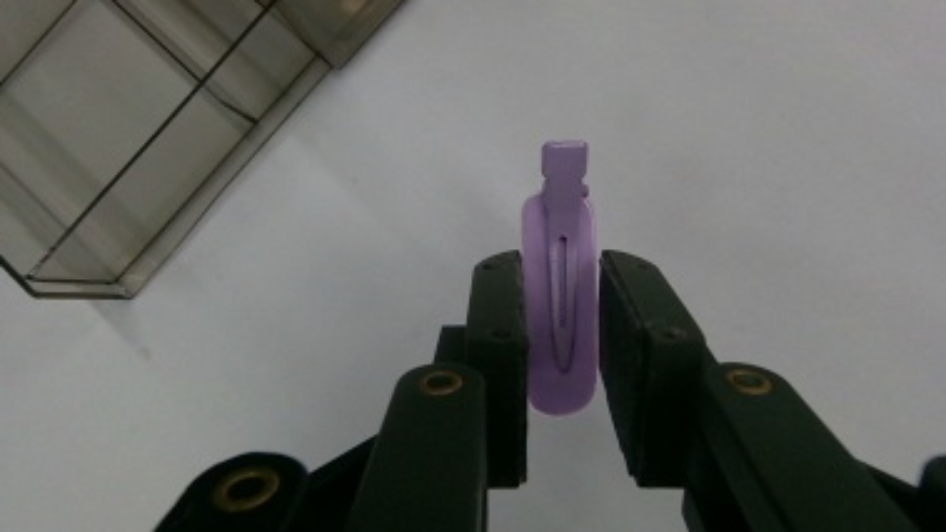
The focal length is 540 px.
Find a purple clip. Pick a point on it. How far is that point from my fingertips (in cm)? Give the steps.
Where the fingertips would meet: at (561, 301), depth ≈ 11.2 cm
Purple clip: at (557, 213), depth ≈ 9.2 cm
Ahead = object depth − fingertip depth = 9.2 − 11.2 = -2.0 cm
Right of the fingertips ≈ -0.2 cm
Down from the fingertips ≈ -1.6 cm
Total distance = √(ahead² + right² + down²) = √((-2.0)² + (-0.2)² + (-1.6)²) = 2.6 cm
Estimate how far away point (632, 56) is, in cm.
16.0
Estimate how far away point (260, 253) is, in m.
0.16
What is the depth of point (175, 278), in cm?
16.1
